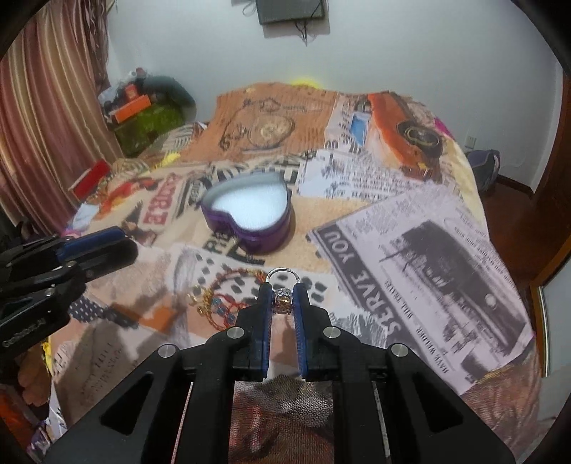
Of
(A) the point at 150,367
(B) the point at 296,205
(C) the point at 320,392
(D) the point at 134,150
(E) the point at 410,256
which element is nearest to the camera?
(A) the point at 150,367

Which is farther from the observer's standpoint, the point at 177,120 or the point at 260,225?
the point at 177,120

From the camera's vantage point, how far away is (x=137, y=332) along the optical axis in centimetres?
15.3

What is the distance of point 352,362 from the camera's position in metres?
0.06

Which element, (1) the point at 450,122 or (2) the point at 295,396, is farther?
(1) the point at 450,122

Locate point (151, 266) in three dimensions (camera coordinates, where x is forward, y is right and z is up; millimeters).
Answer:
(211, -138, -33)

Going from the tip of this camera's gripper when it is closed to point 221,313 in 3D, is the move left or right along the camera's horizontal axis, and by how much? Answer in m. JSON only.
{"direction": "left", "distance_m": 0.048}

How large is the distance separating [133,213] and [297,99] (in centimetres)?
59.1

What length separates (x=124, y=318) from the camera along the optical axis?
163mm

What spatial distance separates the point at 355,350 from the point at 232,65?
1.69 metres

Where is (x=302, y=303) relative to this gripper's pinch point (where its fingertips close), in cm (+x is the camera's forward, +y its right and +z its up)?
(-3.5, 1.0, 0.7)

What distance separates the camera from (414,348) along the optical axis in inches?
4.84

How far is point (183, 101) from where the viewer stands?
4.553 feet

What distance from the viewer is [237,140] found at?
548 mm

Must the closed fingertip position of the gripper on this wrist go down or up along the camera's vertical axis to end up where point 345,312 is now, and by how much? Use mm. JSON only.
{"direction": "down", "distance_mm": 24}

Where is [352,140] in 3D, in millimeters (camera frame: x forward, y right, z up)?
(485, 184, 237)

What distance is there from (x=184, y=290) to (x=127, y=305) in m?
0.07

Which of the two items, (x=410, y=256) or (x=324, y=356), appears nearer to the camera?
(x=324, y=356)

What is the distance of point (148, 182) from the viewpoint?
0.36 metres

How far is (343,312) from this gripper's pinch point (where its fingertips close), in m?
0.06

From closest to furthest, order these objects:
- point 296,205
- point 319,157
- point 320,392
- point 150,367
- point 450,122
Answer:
point 150,367, point 320,392, point 296,205, point 319,157, point 450,122

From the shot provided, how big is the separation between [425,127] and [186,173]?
2.194ft

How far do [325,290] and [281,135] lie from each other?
0.47 m

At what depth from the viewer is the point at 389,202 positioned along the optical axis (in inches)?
9.62

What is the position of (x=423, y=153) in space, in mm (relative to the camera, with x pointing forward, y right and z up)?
(462, 385, 219)

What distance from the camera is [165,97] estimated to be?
1267mm

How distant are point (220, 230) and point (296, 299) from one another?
158 millimetres
